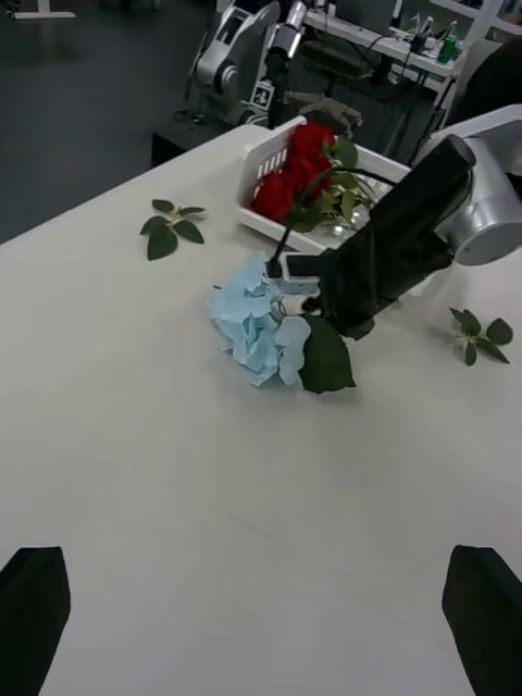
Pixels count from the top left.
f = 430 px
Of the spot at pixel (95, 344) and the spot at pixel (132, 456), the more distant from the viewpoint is the spot at pixel (95, 344).
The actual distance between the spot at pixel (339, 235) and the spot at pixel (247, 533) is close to 55.3 cm.
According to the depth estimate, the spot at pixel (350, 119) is 339.8 cm from the camera.
